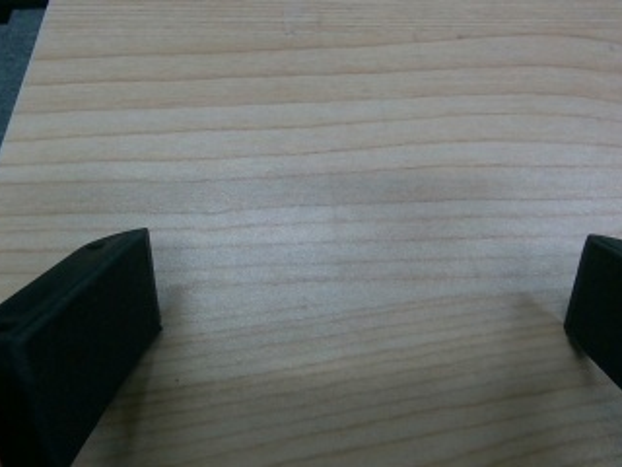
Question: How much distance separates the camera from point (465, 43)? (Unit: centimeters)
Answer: 13.3

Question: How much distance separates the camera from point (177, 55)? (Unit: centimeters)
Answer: 13.4

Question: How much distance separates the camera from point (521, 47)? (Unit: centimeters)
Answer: 13.2

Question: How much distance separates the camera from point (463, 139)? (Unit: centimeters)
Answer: 11.8

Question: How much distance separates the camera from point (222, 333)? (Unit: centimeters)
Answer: 9.7

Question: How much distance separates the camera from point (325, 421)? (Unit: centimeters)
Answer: 8.8

